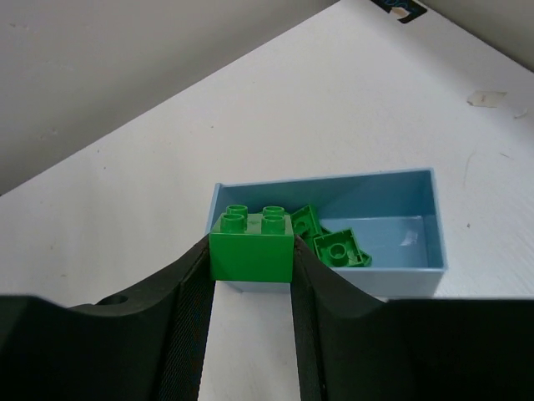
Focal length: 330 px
Prompt: Horizontally in the photo, is the path from the light blue bin located at 390,209 to the green plastic brick located at 251,246 to the right or to the left?
(A) left
(B) right
Response: A

Prompt: If the robot picked up the green plastic brick located at 251,246 and set it down at the light blue bin located at 390,209, would the object move farther from the camera or closer to the camera?
(A) closer
(B) farther
Response: B

Prompt: Does the green plastic brick located at 251,246 come in narrower than 0.02 m?
(A) No
(B) Yes
Response: A

